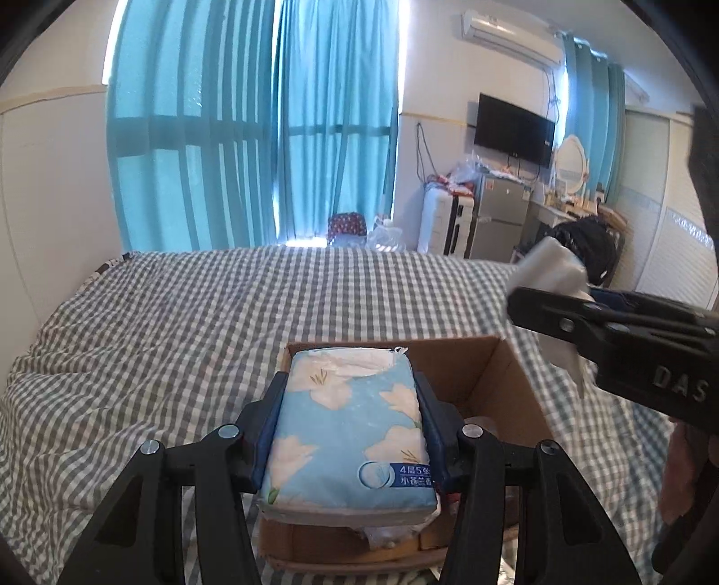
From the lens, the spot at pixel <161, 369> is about 0.30 m away.
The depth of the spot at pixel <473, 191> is 1.63 m.
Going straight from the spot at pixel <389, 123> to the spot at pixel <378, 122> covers 0.09 m.
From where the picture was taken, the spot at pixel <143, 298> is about 0.42 m away.
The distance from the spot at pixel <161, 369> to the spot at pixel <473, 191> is 1.93 m.
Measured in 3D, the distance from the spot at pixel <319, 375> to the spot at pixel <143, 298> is 0.50 m.
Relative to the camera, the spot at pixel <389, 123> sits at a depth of 1.74 m.
